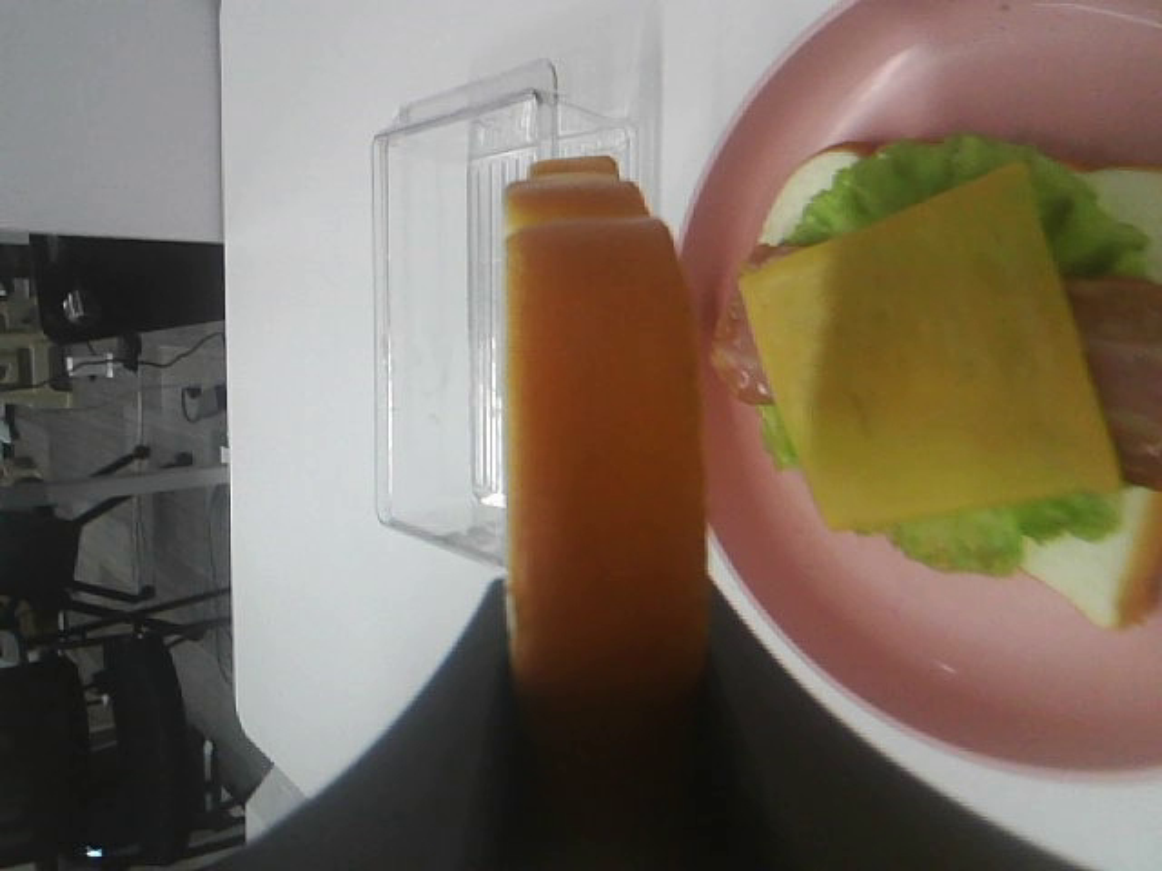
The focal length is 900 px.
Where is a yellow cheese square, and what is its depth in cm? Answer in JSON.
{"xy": [917, 340], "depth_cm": 23.6}
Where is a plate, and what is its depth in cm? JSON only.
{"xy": [986, 666], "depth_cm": 25.4}
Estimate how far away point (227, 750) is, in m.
2.84
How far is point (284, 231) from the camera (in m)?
0.64
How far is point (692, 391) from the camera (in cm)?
8.3
